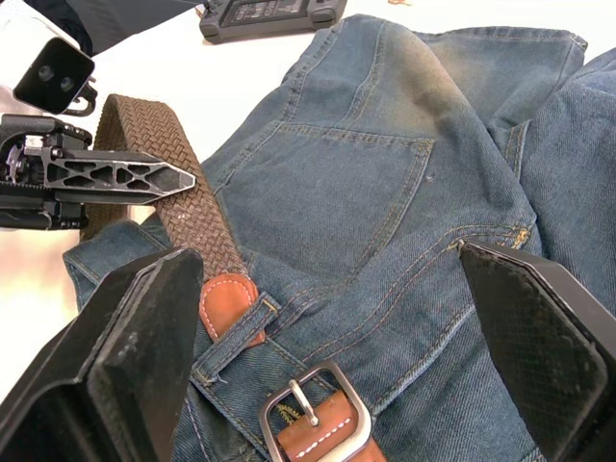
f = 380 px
Find the depth of pixel column 436, row 104. [m] No need to be exact. Somewhere near 0.33 meters.
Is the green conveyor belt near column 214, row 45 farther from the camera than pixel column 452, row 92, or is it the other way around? I can't tell, because I don't see any green conveyor belt.
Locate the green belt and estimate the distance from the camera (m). I don't see the green belt anywhere in the frame.
Point to the belt, then give the depth in m. column 206, row 223, 0.23 meters
